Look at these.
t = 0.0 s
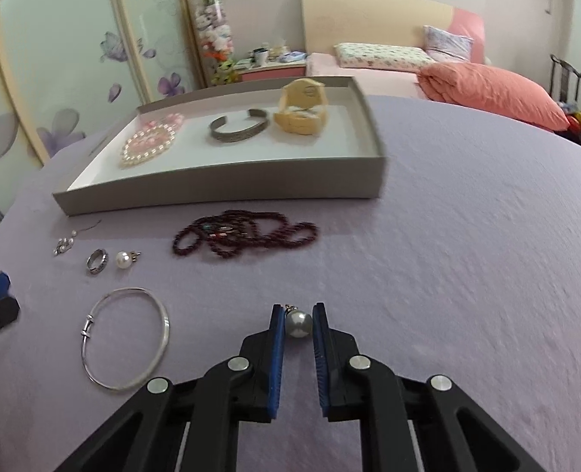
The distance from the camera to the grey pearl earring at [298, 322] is 12cm.
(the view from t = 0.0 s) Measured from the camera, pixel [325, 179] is 17cm away.
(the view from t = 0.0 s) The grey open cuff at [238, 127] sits 28cm from the camera.
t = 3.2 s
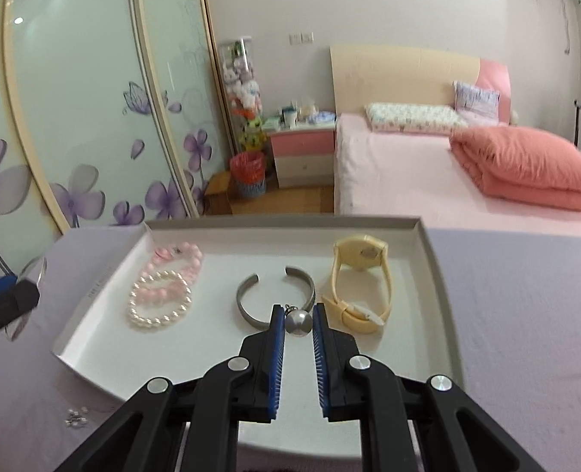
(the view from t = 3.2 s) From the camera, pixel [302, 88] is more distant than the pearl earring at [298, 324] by 170cm.
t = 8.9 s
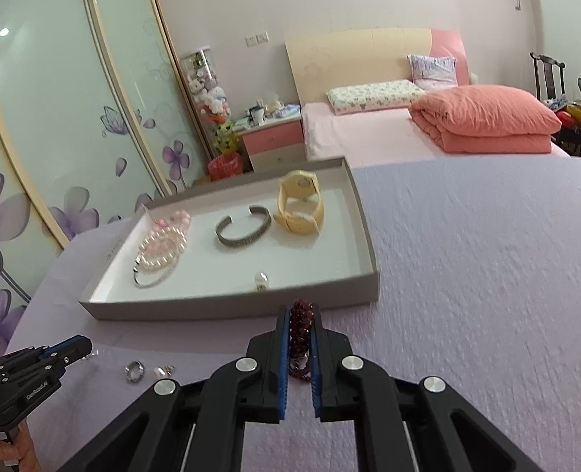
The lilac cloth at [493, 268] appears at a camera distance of 18cm.
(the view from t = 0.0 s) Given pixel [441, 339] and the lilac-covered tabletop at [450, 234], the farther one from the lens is the lilac-covered tabletop at [450, 234].
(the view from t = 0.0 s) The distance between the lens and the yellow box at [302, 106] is 28cm.
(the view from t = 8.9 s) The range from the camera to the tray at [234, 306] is 20cm.
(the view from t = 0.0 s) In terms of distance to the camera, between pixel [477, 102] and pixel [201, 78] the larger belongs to pixel [201, 78].
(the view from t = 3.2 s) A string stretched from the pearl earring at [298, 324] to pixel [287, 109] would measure 201cm.
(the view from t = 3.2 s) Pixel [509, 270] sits 20cm from the camera.
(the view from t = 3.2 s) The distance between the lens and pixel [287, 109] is 186cm.
